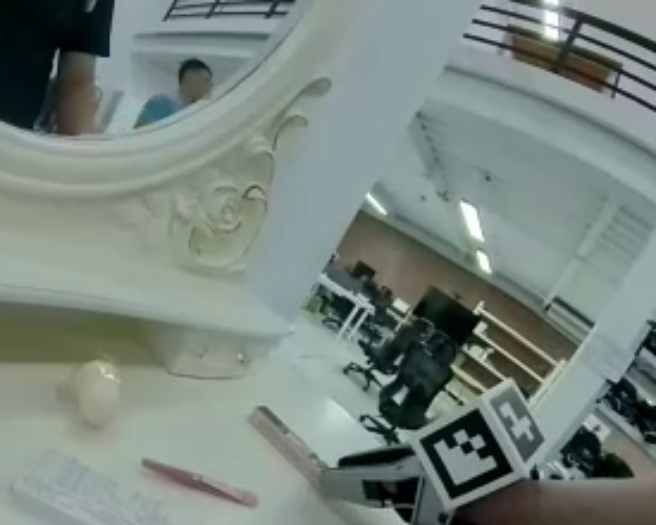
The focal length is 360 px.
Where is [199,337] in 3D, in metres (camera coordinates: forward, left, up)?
(0.389, 0.147, -0.082)

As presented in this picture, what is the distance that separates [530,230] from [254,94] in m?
4.396

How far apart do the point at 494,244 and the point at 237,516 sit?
186.28 inches

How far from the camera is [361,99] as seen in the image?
0.644m

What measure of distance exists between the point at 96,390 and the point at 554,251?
472.0 centimetres

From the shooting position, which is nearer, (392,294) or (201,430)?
(201,430)

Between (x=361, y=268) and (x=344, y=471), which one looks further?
(x=361, y=268)

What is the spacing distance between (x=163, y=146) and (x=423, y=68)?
2.005 feet

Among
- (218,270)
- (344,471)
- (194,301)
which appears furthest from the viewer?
(218,270)

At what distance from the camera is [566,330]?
425.0 cm

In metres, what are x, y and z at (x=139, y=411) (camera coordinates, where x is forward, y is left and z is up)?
(0.290, 0.179, -0.135)

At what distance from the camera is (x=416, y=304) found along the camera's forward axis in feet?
14.980

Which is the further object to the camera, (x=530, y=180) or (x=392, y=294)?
(x=392, y=294)

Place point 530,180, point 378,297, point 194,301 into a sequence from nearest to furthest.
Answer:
point 194,301 → point 530,180 → point 378,297

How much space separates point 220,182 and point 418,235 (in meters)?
4.468

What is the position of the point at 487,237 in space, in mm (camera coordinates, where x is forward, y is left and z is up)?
(4446, -1950, 360)

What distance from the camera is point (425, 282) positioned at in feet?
15.235

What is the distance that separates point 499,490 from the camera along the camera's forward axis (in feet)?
0.749

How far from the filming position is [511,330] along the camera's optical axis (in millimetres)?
4461

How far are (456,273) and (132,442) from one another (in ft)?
15.684

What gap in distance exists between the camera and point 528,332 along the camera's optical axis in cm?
442.0

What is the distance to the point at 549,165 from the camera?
2771 millimetres

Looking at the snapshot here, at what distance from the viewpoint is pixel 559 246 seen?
392.1 centimetres
